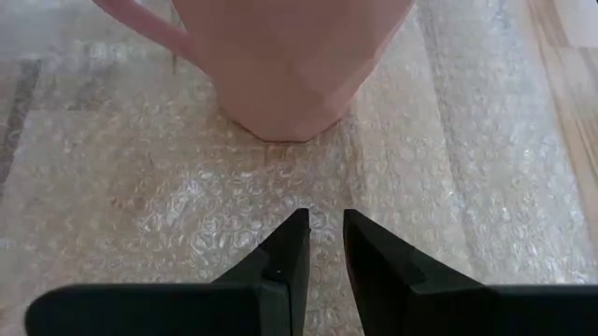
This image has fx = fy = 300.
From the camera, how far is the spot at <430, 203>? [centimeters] Depth: 15.5 centimeters.
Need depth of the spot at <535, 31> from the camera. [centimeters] 20.5 centimeters or so.
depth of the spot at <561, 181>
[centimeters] About 16.6 centimeters.
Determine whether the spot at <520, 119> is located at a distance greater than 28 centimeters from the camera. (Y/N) N
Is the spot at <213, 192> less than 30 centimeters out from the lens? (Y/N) Y
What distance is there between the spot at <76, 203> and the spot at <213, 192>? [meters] Close to 0.063 meters.
